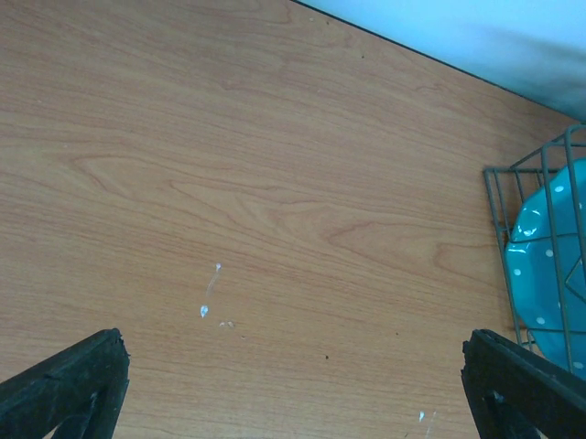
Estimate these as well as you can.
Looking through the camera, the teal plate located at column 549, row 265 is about 320 mm away.
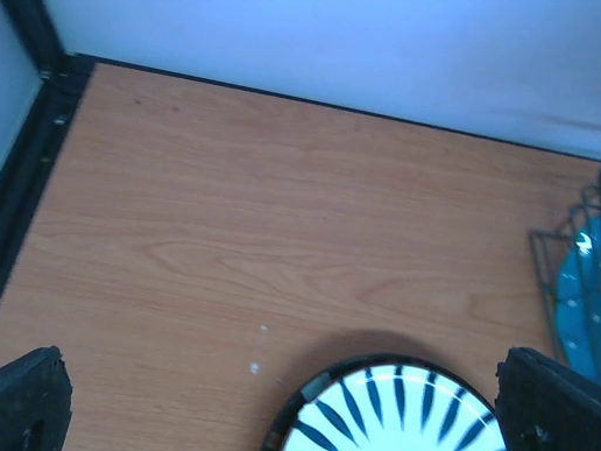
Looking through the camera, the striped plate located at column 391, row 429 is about 370 mm away.
